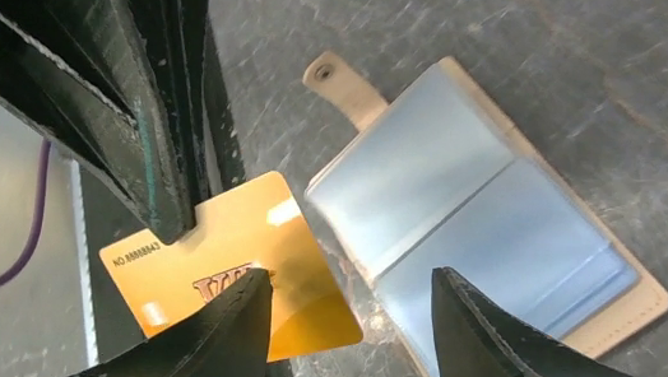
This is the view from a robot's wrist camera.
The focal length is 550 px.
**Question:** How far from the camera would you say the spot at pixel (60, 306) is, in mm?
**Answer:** about 412 millimetres

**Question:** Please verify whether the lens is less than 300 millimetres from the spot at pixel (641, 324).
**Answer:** yes

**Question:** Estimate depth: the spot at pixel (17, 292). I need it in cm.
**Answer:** about 44.9 centimetres

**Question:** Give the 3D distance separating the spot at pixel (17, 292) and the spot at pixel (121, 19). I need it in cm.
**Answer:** about 39.6 centimetres

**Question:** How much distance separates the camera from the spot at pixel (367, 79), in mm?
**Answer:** about 316 millimetres

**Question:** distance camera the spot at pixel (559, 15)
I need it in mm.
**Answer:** about 263 millimetres

